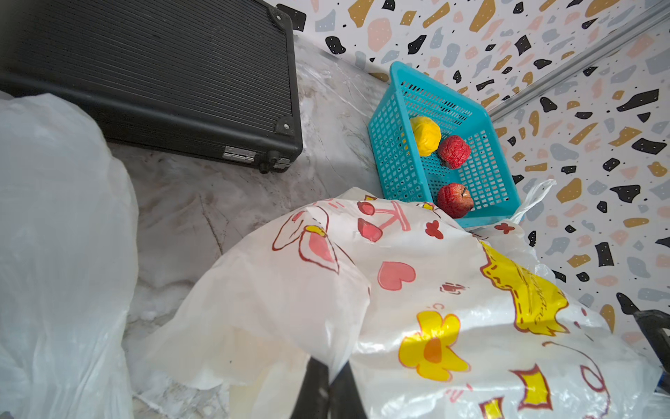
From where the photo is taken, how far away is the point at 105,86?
18.3 cm

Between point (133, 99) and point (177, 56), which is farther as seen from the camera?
point (177, 56)

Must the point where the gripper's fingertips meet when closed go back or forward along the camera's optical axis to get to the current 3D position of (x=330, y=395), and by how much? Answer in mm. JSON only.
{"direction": "back", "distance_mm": 27}

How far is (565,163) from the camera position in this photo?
0.604m

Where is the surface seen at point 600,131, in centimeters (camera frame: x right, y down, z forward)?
(63.9, -19.3, 55.7)

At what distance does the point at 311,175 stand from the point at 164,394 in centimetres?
27.3

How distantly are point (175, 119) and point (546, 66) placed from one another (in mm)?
821

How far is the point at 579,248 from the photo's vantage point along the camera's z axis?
58.2cm

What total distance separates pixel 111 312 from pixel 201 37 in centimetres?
24.6

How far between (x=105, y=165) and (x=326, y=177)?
0.252m

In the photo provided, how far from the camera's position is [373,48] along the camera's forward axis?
1.567ft

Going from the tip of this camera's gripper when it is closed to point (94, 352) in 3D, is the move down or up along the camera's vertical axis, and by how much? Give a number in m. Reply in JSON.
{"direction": "down", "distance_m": 0.024}

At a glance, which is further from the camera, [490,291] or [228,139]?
[228,139]

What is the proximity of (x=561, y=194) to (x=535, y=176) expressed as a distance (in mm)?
73

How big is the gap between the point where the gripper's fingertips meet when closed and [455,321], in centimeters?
9.3

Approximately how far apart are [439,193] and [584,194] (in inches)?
16.11

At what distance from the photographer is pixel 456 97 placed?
46.6cm

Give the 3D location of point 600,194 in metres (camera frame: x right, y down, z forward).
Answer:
(0.637, -0.053, 0.554)

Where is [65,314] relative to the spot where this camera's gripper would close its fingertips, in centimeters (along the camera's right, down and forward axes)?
(-14.7, -0.1, 3.4)

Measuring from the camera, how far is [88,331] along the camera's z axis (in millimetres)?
137

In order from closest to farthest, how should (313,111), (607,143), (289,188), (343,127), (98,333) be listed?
(98,333) < (289,188) < (313,111) < (343,127) < (607,143)

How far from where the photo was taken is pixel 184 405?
204 mm

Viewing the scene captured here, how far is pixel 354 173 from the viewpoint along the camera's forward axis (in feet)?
1.310

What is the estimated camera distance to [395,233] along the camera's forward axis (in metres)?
0.187

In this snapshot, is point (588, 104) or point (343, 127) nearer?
point (343, 127)

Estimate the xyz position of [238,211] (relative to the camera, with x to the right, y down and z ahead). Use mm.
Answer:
(-108, -7, 275)

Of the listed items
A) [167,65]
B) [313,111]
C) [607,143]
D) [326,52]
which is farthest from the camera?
[607,143]
